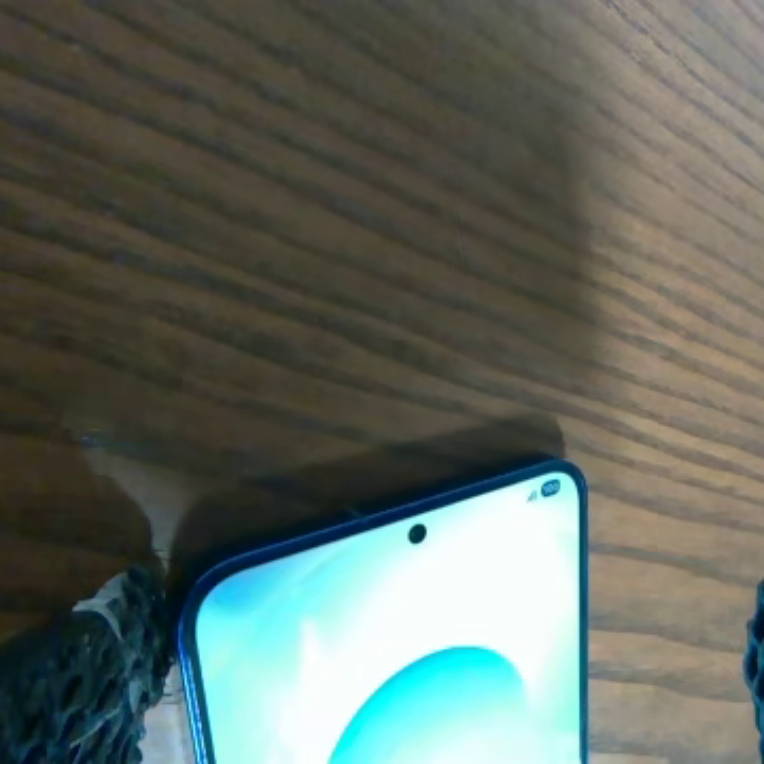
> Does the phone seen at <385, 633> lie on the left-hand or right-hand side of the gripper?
left
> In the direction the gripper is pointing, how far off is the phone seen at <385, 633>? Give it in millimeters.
12 millimeters
